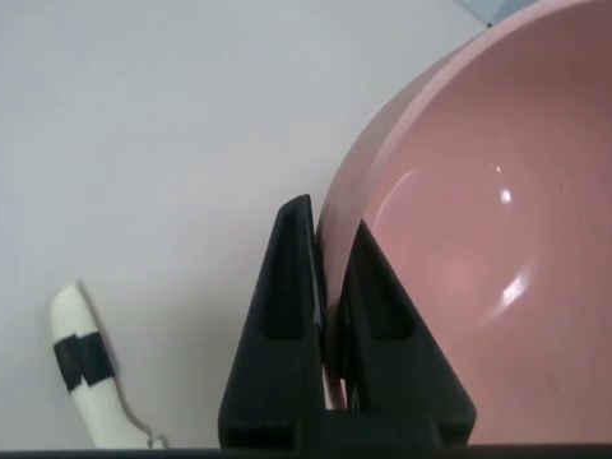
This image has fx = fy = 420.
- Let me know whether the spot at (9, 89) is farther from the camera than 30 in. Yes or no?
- no
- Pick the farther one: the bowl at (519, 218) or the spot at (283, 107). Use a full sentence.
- Seen from the camera, of the bowl at (519, 218) and the spot at (283, 107) the further one is the spot at (283, 107).
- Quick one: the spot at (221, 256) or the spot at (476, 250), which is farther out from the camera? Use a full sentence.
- Of the spot at (476, 250) and the spot at (221, 256), the more distant from the viewpoint is the spot at (221, 256).
